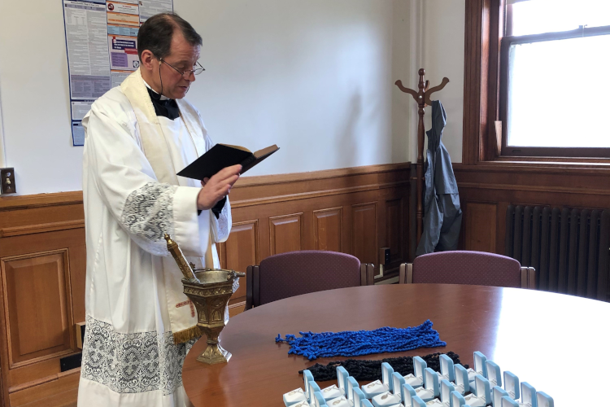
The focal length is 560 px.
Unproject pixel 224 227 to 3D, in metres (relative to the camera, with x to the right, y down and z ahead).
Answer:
(-0.29, 0.09, 2.02)

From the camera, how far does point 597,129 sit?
4027 millimetres

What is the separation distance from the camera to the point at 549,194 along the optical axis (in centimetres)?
412

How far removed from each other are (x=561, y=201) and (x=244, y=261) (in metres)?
2.34

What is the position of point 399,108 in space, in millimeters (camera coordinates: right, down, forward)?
(816, -816, 4820)

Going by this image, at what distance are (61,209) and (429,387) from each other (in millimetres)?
2191

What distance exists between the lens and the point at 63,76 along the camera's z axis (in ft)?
8.91

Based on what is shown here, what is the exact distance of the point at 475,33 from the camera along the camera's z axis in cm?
441

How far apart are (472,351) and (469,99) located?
342cm

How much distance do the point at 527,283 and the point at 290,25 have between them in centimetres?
244

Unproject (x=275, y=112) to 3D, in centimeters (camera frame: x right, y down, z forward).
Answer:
(-20, -61, 376)

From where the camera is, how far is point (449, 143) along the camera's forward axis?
15.3ft

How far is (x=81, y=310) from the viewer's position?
286 centimetres

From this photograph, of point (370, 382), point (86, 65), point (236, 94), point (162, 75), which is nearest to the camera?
point (370, 382)

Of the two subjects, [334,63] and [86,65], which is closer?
[86,65]

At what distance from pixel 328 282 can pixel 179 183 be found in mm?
794

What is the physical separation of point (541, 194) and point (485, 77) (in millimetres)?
1040

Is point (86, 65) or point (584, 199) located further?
point (584, 199)

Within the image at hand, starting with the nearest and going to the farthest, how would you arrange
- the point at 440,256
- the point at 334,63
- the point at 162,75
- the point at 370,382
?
1. the point at 370,382
2. the point at 162,75
3. the point at 440,256
4. the point at 334,63

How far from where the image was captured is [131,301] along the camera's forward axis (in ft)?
5.66

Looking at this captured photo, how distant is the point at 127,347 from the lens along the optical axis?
1.72 meters

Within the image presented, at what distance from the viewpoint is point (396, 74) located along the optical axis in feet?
15.6

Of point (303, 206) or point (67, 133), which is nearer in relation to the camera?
point (67, 133)
